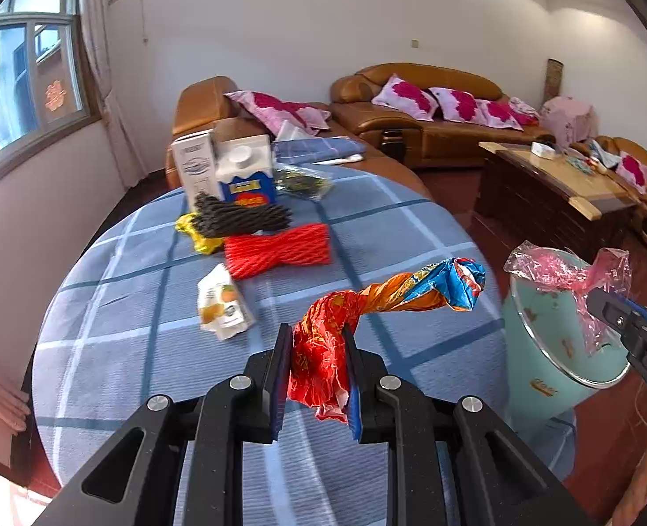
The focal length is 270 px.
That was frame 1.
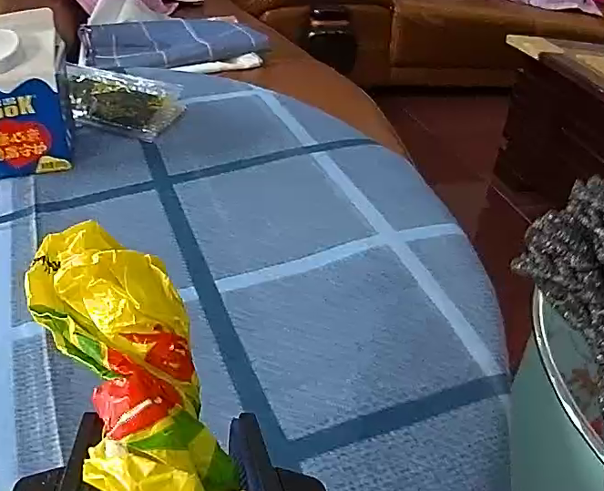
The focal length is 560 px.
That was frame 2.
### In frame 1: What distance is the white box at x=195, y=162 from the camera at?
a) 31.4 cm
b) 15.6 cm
a

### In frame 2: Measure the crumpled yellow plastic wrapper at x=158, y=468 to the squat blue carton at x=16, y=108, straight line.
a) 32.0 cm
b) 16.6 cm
a

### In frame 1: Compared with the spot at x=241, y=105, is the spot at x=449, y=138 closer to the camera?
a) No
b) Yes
a

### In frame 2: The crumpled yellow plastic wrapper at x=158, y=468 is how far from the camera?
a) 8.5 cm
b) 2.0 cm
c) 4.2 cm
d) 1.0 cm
a

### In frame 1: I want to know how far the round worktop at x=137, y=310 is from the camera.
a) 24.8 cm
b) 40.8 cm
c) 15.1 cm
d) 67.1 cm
a

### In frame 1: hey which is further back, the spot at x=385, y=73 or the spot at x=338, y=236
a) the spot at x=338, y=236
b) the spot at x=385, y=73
b

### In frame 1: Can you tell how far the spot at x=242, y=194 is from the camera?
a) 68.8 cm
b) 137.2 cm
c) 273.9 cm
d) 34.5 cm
d

